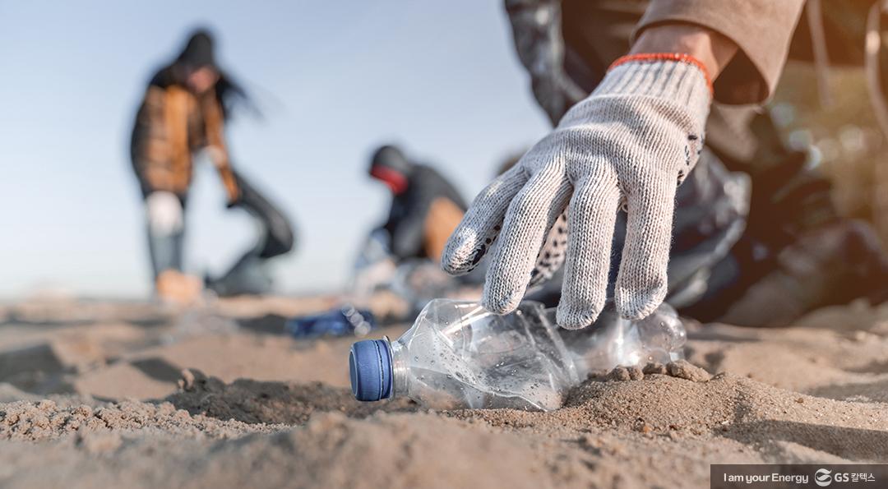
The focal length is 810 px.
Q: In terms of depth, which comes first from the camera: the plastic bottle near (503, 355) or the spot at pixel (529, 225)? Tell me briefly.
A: The closer one is the spot at pixel (529, 225).
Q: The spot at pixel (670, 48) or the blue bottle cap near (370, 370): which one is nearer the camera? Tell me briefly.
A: The blue bottle cap near (370, 370) is in front.
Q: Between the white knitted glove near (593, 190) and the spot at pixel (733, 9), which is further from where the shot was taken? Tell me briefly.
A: That would be the spot at pixel (733, 9).
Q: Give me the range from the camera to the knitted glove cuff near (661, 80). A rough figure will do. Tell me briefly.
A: 47 centimeters.
